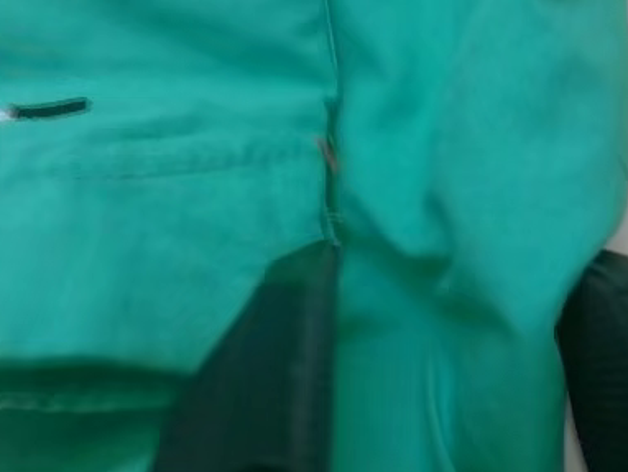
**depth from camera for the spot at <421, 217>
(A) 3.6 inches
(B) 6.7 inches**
A

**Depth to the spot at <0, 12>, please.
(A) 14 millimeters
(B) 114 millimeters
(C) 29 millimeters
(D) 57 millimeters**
B

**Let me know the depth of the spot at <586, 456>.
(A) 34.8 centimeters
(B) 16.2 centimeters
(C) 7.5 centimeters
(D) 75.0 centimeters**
C

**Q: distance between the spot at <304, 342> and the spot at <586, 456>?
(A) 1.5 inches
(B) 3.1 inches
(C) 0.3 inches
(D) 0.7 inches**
A

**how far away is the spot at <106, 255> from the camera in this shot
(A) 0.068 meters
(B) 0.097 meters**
B

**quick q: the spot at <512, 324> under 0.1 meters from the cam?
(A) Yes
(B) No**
A

